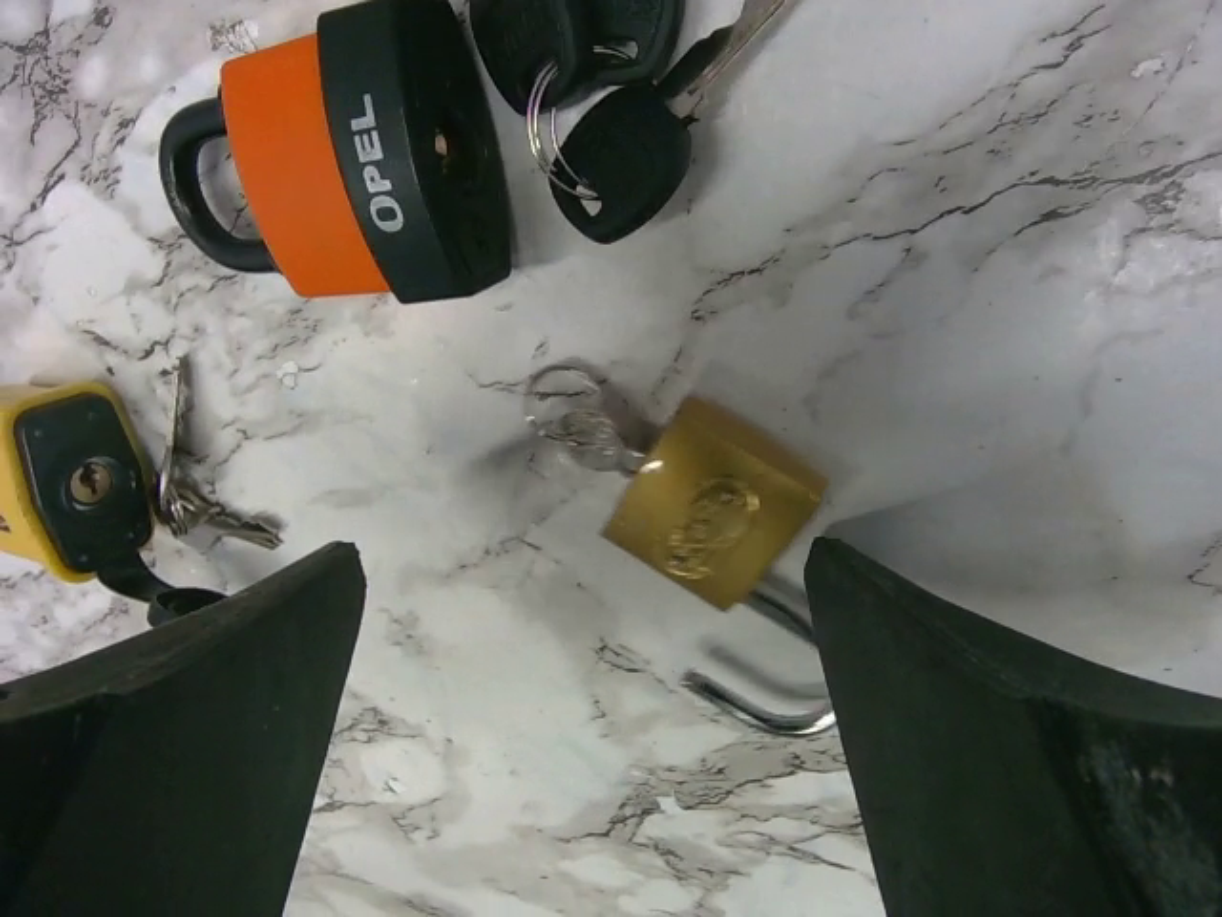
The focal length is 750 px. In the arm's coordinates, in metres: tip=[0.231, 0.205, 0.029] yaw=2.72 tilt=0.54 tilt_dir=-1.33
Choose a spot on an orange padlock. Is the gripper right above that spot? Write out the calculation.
Orange padlock: pixel (354, 163)
Where the gripper would land: (600, 541)
Error right in the picture ≈ -0.033 m
Error up in the picture ≈ 0.074 m
Picture right, in the arm's axes = (cos(yaw), sin(yaw)) = (cos(2.72), sin(2.72)) = (-0.912, 0.409)
Picture up, in the arm's axes = (-sin(yaw), cos(yaw)) = (-0.409, -0.912)
Move = error right * picture right + error up * picture up = -0.033 * (-0.912, 0.409) + 0.074 * (-0.409, -0.912) = (0.000, -0.081) m
Goal = tip + move = (0.231, 0.205) + (0.000, -0.081) = (0.231, 0.124) m
Length of the move = sqrt(0.000^2 + (-0.081)^2) = 0.081 m
Lined up (within 0.02 m)? 0.081 >= 0.02, so no
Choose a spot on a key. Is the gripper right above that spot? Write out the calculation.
Key: pixel (579, 428)
Where the gripper would land: (600, 541)
Error right in the picture ≈ -0.007 m
Error up in the picture ≈ 0.021 m
Picture right, in the arm's axes = (cos(yaw), sin(yaw)) = (cos(2.72), sin(2.72)) = (-0.912, 0.409)
Picture up, in the arm's axes = (-sin(yaw), cos(yaw)) = (-0.409, -0.912)
Move = error right * picture right + error up * picture up = -0.007 * (-0.912, 0.409) + 0.021 * (-0.409, -0.912) = (-0.002, -0.022) m
Goal = tip + move = (0.231, 0.205) + (-0.002, -0.022) = (0.229, 0.183) m
Length of the move = sqrt((-0.002)^2 + (-0.022)^2) = 0.022 m
Lined up (within 0.02 m)? 0.022 >= 0.02, so no
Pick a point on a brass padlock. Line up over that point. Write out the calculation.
Brass padlock: pixel (716, 501)
Where the gripper would land: (600, 541)
Error right in the picture ≈ 0.024 m
Error up in the picture ≈ 0.014 m
Picture right, in the arm's axes = (cos(yaw), sin(yaw)) = (cos(2.72), sin(2.72)) = (-0.912, 0.409)
Picture up, in the arm's axes = (-sin(yaw), cos(yaw)) = (-0.409, -0.912)
Move = error right * picture right + error up * picture up = 0.024 * (-0.912, 0.409) + 0.014 * (-0.409, -0.912) = (-0.028, -0.003) m
Goal = tip + move = (0.231, 0.205) + (-0.028, -0.003) = (0.203, 0.202) m
Length of the move = sqrt((-0.028)^2 + (-0.003)^2) = 0.028 m
Already lined up (within 0.02 m)? 0.028 >= 0.02, so no
